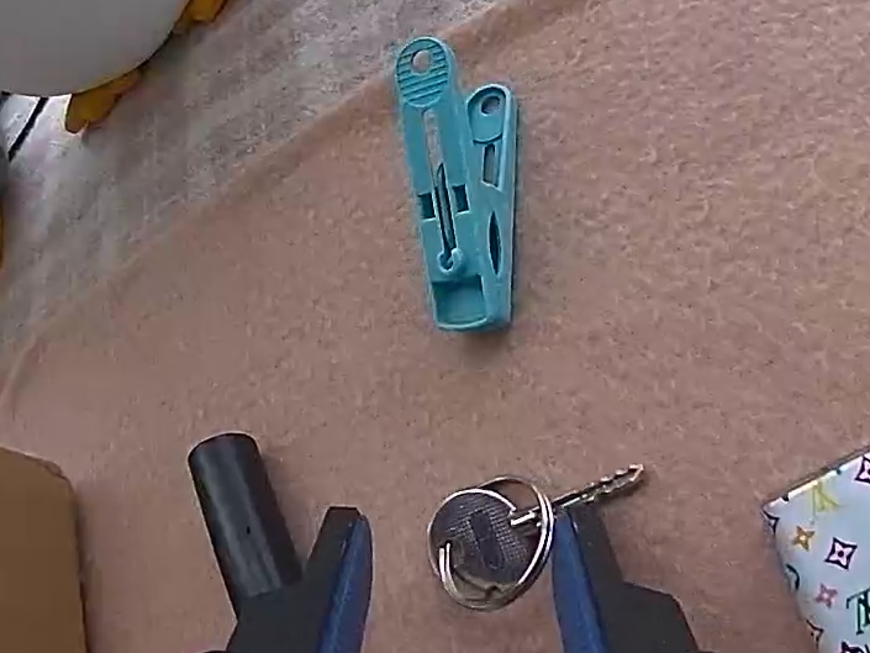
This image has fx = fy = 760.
Determine the length of the teal plastic clip.
5.3 centimetres

The teal plastic clip at x=458, y=135 is how far from the patterned white lighter at x=863, y=558?
9.9 centimetres

depth of the teal plastic clip
13.8 centimetres

Report the depth value at the patterned white lighter.
9.2 centimetres

Can you tell how far the black cylinder is from the camera?
15.6 centimetres

